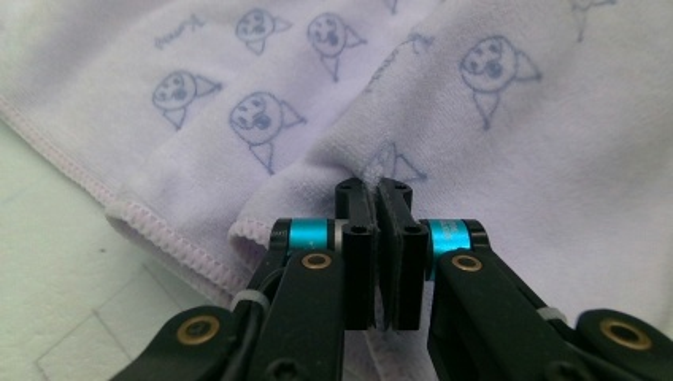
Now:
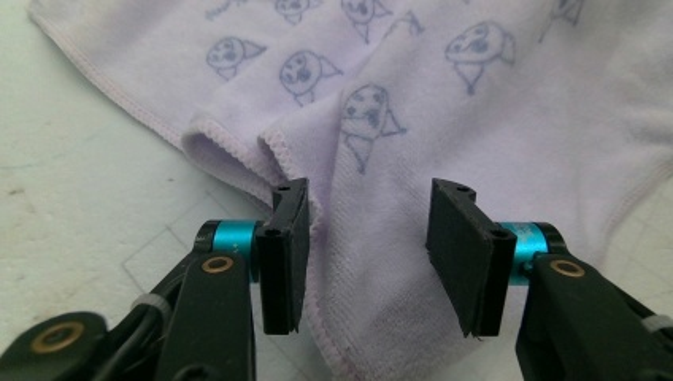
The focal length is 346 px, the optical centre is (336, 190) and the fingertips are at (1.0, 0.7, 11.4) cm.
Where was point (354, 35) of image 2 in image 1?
[321, 72]
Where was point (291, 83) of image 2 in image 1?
[245, 129]
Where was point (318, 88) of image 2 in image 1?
[278, 140]
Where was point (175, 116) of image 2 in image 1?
[111, 171]
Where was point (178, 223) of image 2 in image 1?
[108, 305]
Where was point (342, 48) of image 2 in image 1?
[306, 89]
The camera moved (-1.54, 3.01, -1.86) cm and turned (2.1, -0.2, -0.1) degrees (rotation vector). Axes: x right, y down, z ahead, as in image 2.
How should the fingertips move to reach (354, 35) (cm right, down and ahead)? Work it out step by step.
Same point in image 1: (321, 72)
Lens distortion: small
Corrected for the turn = (321, 72) rotated by (-2.1, 0.2, 0.1) degrees = (323, 86)
Parallax in y = 86 − 35 = 51 px
Pixels from centre = 86 − 190 = -104 px
Depth = (focal length × move down − pixels from centre × move ahead) ÷ parallax = (346 × 3.01 − (-104) × (-1.86)) ÷ 51 = (1041.46 − 193.44) ÷ 51 = 848.02 ÷ 51 = 16.6 cm
Right of the camera = (x − centre x) × depth ÷ focal length = (354 − 336) × 16.6 ÷ 346 = 0.9 cm
Down from the camera = (y − centre y) × depth ÷ focal length = (35 − 190) × 16.6 ÷ 346 = -7.4 cm
From the fingertips = (right, down, depth) − fingertips = (0.9, -7.4, 16.6) − (1.0, 0.7, 11.4) = (-0.1, -8.1, 5.2) cm
If I closed now, would that point be between the fingertips? no
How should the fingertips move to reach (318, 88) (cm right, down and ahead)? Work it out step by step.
Same point in image 1: (278, 140)
Lens distortion: small
Corrected for the turn = (278, 140) rotated by (-2.1, 0.2, 0.1) degrees = (280, 153)
Parallax in y = 153 − 88 = 65 px
Pixels from centre = 153 − 190 = -37 px
Depth = (focal length × move down − pixels from centre × move ahead) ÷ parallax = (346 × 3.01 − (-37) × (-1.86)) ÷ 65 = (1041.46 − 68.82) ÷ 65 = 972.64 ÷ 65 = 15.0 cm
Right of the camera = (x − centre x) × depth ÷ focal length = (318 − 336) × 15.0 ÷ 346 = -0.8 cm
Down from the camera = (y − centre y) × depth ÷ focal length = (88 − 190) × 15.0 ÷ 346 = -4.4 cm
From the fingertips = (right, down, depth) − fingertips = (-0.8, -4.4, 15.0) − (1.0, 0.7, 11.4) = (-1.8, -5.1, 3.6) cm
If I closed now, would that point be between the fingertips? no
